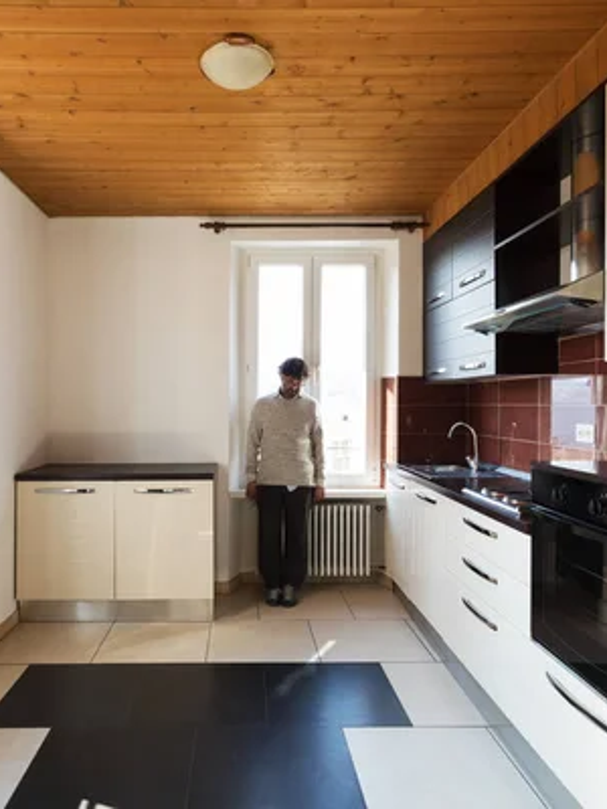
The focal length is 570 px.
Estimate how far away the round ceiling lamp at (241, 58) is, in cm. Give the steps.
Edges: (198, 62), (275, 62)
True span ≈ 26.9 cm
Span in pixels = 275 - 198 = 77 px
Depth = focal length × true span / span in pixels = 570 × 26.9 / 77 = 199.1 cm
